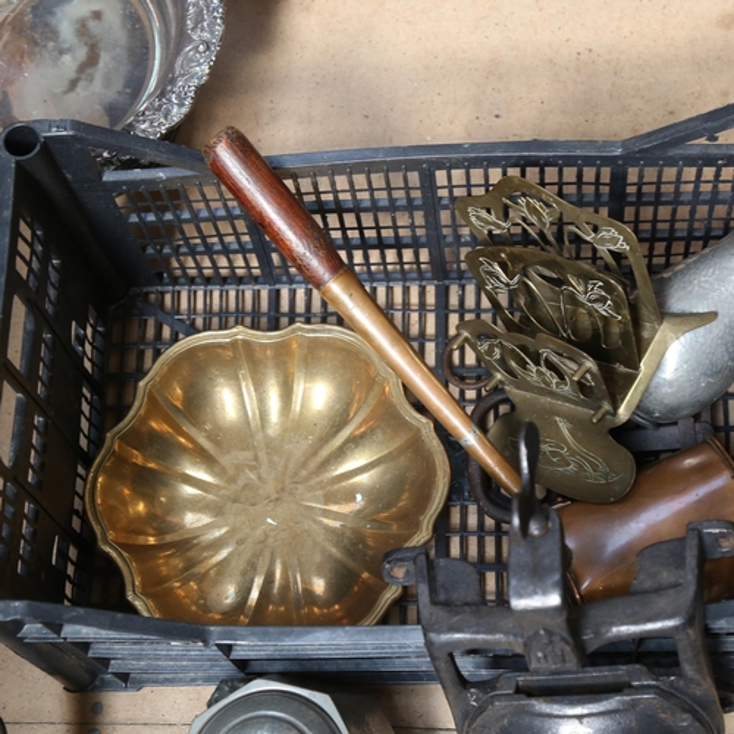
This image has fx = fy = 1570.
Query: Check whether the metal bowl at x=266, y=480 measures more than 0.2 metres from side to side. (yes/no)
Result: Yes
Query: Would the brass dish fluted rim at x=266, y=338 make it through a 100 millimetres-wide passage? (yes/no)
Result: No
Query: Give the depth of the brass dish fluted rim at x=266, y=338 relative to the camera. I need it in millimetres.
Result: About 1062 millimetres
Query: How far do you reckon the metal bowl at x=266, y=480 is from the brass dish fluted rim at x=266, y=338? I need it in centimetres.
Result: About 9.7 centimetres
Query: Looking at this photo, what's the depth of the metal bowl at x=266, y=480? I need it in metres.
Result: About 1.065 metres
